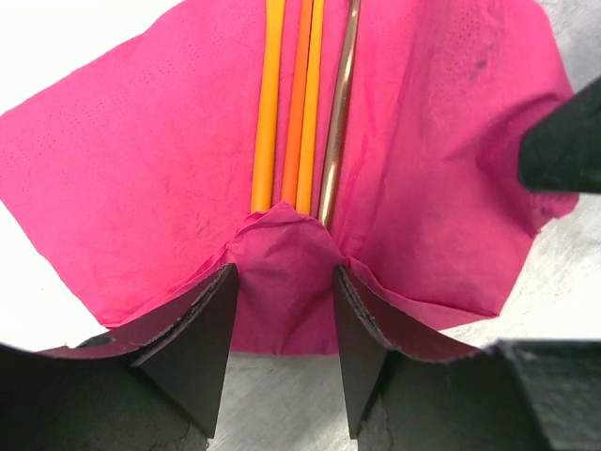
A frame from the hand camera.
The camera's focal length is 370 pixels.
Tell me the distance from the camera to the spot at pixel (110, 90). Report lengths in centimetres. Tell me briefly.

15.5 centimeters, roughly.

Give the 3D distance separating the spot at pixel (387, 90) and the spot at pixel (110, 36). Report lengths in centimetres. Tell me briefly.

12.3 centimeters

please estimate depth for the spot at pixel (172, 408)
Report lengths in centimetres. Tell me briefly.

7.4 centimeters, roughly.

In this picture, how far from the camera is the spot at pixel (201, 345)? Report lengths in centimetres. Tell me briefly.

Estimated at 9.4 centimeters.

